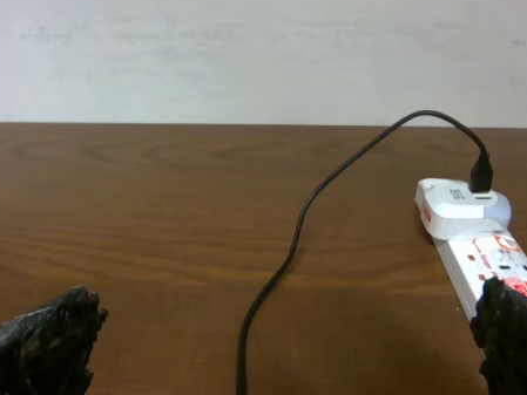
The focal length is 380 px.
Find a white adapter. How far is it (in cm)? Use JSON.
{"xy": [465, 217], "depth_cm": 32.0}
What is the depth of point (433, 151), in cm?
51.9
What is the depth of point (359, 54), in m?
0.559
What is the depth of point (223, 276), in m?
0.334
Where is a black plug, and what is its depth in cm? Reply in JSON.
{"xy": [481, 176], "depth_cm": 32.8}
